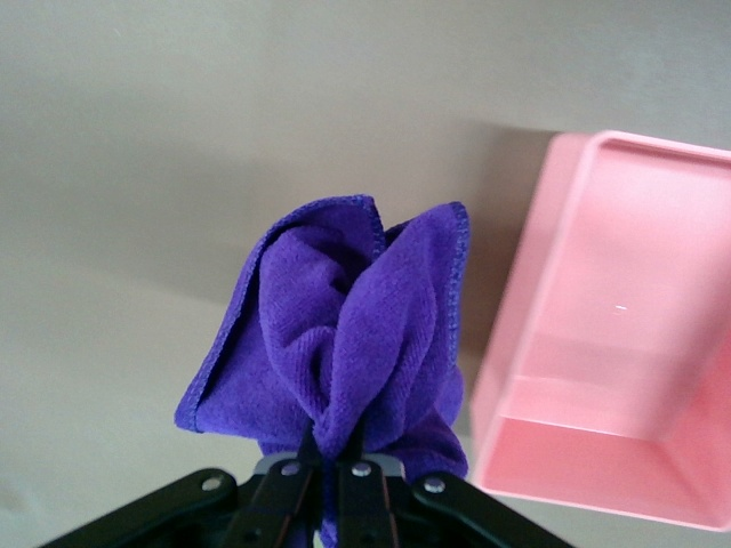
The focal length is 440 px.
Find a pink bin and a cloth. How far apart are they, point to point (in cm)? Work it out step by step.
Pink bin: at (602, 396), depth ~ 46.8 cm
Cloth: at (338, 333), depth ~ 14.9 cm
Difference in the image plane ~ 28.2 cm
Depth difference = 46.8 - 14.9 = 31.9 cm
Distance = sqrt(difference in the image plane**2 + depth difference**2) = sqrt(28.2**2 + 31.9**2) = 42.6 cm
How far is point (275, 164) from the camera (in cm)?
39.6
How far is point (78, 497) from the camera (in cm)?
59.4
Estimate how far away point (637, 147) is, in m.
0.357
